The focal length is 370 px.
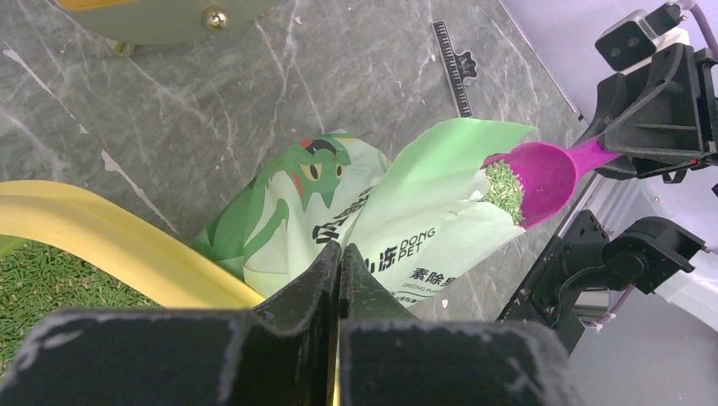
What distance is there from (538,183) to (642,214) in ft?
1.70

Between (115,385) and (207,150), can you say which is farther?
(207,150)

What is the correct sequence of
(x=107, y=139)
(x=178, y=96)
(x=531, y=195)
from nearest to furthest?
(x=531, y=195), (x=107, y=139), (x=178, y=96)

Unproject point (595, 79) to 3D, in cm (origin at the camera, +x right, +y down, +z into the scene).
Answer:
(41.3, -22.0, 62.9)

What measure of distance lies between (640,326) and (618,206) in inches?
7.90

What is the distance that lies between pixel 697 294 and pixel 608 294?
172 millimetres

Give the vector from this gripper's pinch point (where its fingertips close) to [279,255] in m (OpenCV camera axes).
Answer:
(-0.047, 0.016, 0.097)

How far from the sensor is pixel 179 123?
0.36m

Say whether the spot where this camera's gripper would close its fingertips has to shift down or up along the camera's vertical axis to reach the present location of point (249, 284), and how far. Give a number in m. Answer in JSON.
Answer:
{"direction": "down", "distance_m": 0.043}

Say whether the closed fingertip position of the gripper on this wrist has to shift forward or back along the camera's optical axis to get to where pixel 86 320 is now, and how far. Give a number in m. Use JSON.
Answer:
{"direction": "back", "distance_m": 0.115}

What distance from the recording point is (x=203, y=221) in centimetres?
35.4

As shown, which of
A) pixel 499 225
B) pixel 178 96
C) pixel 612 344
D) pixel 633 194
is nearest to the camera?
pixel 499 225

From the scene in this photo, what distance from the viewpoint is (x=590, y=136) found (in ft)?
1.00

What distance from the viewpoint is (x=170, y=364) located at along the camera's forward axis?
3.1cm

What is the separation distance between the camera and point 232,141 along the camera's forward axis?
1.247 ft

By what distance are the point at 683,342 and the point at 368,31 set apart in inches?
29.29

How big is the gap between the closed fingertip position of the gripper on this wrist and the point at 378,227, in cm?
3.6

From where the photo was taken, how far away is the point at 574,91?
0.66 m

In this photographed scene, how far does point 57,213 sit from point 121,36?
18.5 cm

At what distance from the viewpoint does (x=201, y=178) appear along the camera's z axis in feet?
1.19

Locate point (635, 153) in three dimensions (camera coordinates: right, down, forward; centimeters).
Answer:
(21.5, -4.0, 28.0)

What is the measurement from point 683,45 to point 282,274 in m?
0.37

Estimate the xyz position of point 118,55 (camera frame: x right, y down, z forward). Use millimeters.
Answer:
(-231, -145, 349)

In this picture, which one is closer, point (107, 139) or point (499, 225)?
point (499, 225)

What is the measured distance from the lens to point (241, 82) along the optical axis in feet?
1.30

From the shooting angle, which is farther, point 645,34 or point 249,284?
point 645,34

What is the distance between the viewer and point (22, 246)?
28.4 centimetres
